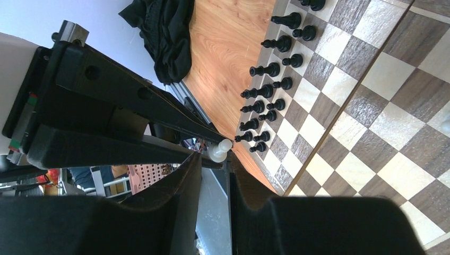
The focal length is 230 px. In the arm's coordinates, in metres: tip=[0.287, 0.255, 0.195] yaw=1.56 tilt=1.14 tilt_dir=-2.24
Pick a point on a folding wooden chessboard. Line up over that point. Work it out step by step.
Folding wooden chessboard: at (358, 143)
Spot straight below the gripper: (350, 125)
Gap right in the image ~ 0.009 m
Gap up in the image ~ -0.016 m
Image right, in the arm's axes = (cos(yaw), sin(yaw)) = (cos(1.56), sin(1.56)) = (0.011, 1.000)
Image up, in the arm's axes = (-sin(yaw), cos(yaw)) = (-1.000, 0.011)
Move = gap right * image right + gap up * image up = 0.009 * (0.011, 1.000) + (-0.016) * (-1.000, 0.011) = (0.016, 0.009) m
New position = tip + move = (0.287, 0.255) + (0.016, 0.009) = (0.303, 0.264) m
Distance to move = sqrt(0.016**2 + 0.009**2) = 0.018 m
Lined up before moving (within 0.02 m)? 0.018 < 0.02, so yes
